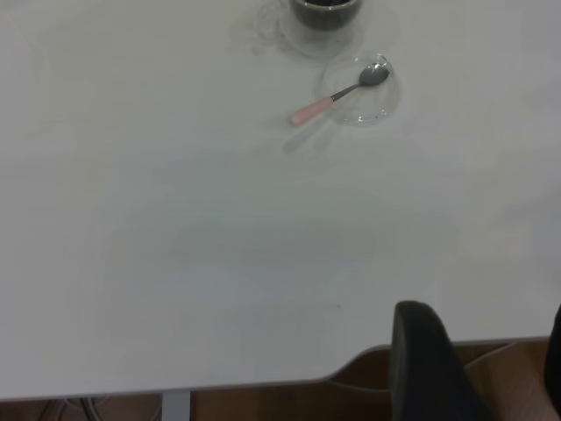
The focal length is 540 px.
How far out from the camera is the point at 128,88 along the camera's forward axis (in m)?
0.574

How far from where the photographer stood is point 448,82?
1.878 ft

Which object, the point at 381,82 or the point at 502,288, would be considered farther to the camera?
the point at 381,82

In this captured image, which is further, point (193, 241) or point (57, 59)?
point (57, 59)

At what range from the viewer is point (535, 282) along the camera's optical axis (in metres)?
0.482

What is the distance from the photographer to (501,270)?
487 mm

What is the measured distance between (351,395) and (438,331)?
1.080 meters

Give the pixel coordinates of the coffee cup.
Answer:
[327, 10]

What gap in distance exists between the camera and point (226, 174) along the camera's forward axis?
530mm

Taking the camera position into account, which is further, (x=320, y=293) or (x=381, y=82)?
(x=381, y=82)

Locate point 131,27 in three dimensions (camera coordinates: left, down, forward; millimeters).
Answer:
(173, -213, 609)

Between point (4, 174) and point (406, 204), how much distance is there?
1.284ft

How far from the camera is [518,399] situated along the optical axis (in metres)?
1.138

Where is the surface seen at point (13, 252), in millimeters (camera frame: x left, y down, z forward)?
(250, 32, 497)

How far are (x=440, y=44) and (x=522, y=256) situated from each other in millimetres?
252

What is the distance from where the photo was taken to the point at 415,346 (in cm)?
10.1

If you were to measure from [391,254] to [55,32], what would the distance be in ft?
1.457

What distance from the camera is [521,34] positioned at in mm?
598
